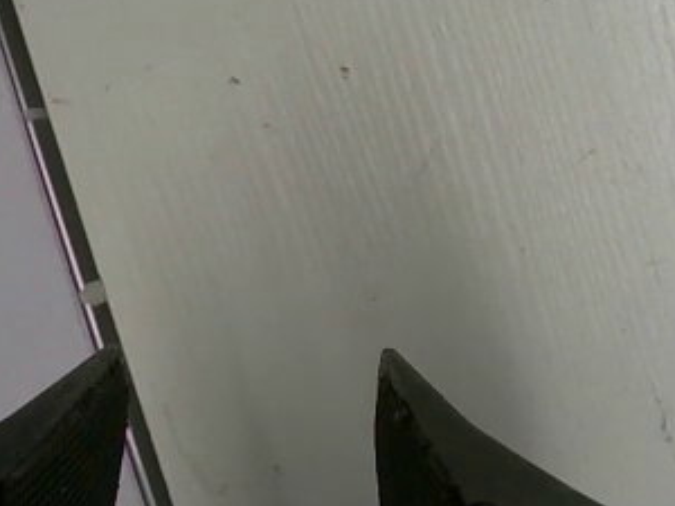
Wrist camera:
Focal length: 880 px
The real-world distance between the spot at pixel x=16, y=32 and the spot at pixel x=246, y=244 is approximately 109 millimetres.
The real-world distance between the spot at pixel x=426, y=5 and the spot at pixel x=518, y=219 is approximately 66 millimetres.
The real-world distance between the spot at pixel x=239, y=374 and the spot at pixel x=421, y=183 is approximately 84 millimetres.
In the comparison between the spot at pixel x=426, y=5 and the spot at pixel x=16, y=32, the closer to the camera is the spot at pixel x=426, y=5.
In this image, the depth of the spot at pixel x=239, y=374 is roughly 279 millimetres.
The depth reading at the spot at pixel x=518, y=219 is 249 millimetres.
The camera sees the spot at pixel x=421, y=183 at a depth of 257 millimetres.
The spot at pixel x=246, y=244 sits 275 millimetres from the camera.
